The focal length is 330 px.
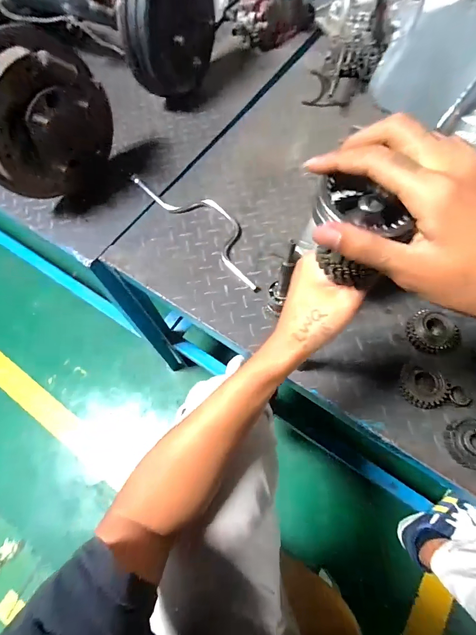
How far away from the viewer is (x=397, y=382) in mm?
494

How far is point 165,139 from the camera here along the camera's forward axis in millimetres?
775

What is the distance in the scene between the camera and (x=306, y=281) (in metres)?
0.306

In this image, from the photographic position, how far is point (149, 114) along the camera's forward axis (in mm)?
820

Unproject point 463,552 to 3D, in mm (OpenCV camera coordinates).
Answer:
(425, 444, 626)

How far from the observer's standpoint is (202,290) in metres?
0.596

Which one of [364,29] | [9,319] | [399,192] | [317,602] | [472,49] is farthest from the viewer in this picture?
[9,319]

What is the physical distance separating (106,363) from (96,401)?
0.142 metres

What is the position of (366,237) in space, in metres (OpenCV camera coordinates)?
(0.079, -0.049, 0.204)

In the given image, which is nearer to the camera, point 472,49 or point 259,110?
point 472,49

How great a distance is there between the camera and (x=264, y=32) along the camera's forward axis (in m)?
0.866

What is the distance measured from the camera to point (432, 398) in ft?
1.566

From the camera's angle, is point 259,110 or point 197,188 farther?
point 259,110

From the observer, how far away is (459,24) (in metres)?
0.433

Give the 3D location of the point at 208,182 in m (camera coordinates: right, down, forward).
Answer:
(-0.061, -0.282, 0.696)

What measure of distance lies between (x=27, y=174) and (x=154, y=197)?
22.4 centimetres

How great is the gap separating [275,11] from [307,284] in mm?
925

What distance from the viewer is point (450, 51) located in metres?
0.453

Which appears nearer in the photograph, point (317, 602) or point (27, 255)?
point (317, 602)

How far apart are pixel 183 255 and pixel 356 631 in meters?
0.751

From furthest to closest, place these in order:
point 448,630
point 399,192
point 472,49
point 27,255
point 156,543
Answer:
1. point 27,255
2. point 448,630
3. point 472,49
4. point 156,543
5. point 399,192

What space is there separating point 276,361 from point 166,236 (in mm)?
425

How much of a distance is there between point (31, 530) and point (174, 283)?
3.569ft
